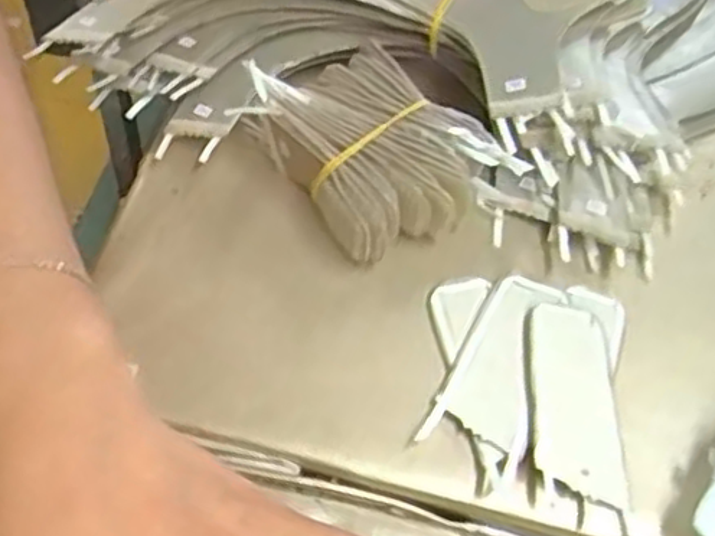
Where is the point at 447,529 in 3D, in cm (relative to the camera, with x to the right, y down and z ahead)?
(2.9, 8.6, 30.5)

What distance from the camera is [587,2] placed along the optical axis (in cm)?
37.1

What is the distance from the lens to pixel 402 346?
332mm

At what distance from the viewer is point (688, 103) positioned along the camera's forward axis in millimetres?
405

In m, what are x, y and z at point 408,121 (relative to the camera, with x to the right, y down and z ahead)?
(0.020, -0.057, 0.350)

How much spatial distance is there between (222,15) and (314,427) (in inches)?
7.43

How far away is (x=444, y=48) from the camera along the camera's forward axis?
39.2cm

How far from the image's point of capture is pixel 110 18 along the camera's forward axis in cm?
37.3

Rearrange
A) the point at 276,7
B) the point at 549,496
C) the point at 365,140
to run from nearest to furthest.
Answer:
1. the point at 549,496
2. the point at 365,140
3. the point at 276,7

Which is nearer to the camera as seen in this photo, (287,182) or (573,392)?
(573,392)

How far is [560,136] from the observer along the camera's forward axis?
0.359 metres

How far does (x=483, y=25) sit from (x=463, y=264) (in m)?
0.109

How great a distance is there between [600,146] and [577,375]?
0.309 ft

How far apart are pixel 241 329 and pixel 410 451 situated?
76mm

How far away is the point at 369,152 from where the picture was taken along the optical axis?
1.127 feet

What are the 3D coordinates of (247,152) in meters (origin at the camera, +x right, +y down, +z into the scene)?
(-0.047, -0.050, 0.381)

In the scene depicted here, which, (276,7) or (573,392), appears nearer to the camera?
(573,392)

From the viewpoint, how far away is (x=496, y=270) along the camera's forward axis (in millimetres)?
353

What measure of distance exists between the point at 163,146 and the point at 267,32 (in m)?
0.070

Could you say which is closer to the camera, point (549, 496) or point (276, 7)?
point (549, 496)

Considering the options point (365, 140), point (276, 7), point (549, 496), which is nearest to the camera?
point (549, 496)

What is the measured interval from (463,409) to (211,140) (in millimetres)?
152

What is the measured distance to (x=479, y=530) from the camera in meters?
0.306
